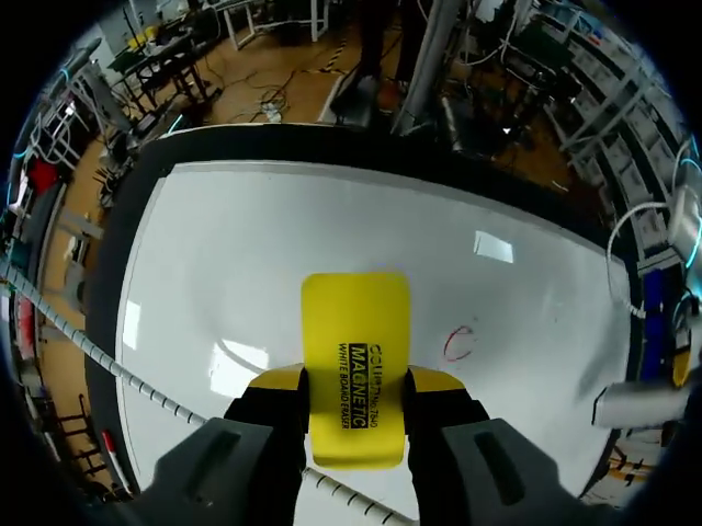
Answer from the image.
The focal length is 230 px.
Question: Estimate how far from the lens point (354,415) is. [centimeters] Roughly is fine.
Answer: Approximately 9 cm.

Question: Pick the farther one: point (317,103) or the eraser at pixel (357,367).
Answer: Point (317,103) is farther.

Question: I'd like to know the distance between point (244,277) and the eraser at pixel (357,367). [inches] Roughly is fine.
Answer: Roughly 6 in.

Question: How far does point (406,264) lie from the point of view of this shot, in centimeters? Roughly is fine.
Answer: About 20 cm from the camera.

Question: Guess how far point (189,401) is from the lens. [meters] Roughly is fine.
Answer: I'd estimate 0.15 m.

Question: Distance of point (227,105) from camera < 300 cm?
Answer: Yes

